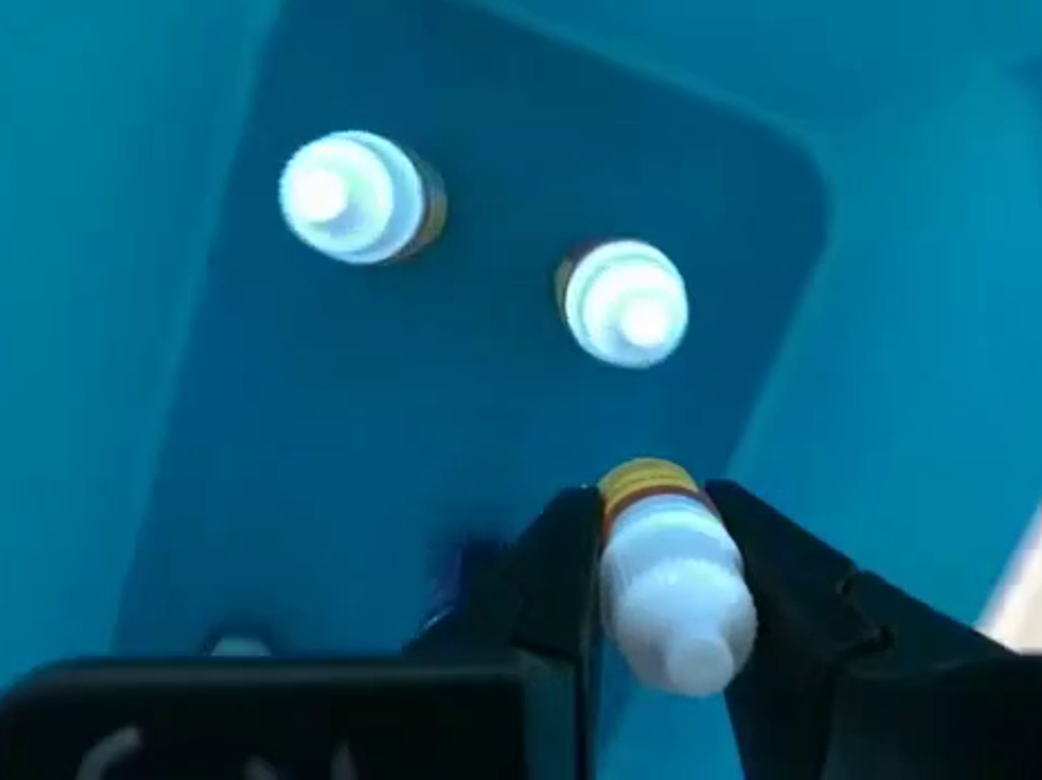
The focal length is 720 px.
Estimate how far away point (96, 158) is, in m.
0.117
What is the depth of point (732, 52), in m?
0.123
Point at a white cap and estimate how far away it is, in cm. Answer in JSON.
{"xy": [677, 588], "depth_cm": 7.3}
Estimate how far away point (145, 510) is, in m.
0.133
